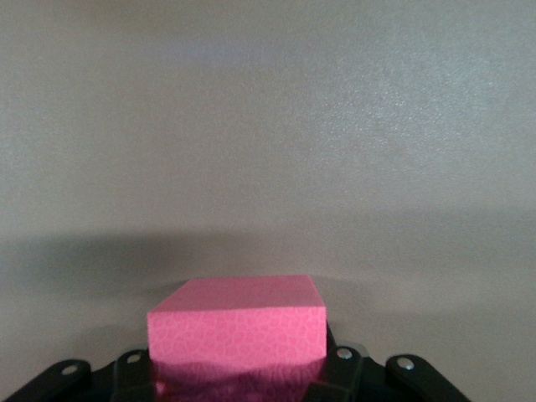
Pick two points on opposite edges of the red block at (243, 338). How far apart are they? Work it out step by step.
Real size ≈ 5.8 cm
Endpoints: (149, 341), (325, 336)
Apparent size = √((325 − 149)² + (341 − 336)²) = 176 px
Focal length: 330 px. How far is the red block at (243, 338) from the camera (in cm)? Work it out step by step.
Distance = focal length × real size / apparent size = 330 × 5.8 / 176 = 10.9 cm
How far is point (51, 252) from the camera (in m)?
0.167
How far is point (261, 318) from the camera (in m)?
0.106
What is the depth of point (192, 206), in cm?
16.4
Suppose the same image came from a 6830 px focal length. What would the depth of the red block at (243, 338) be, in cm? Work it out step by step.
Distance = focal length × real size / apparent size = 6830 × 5.8 / 176 = 225.1 cm
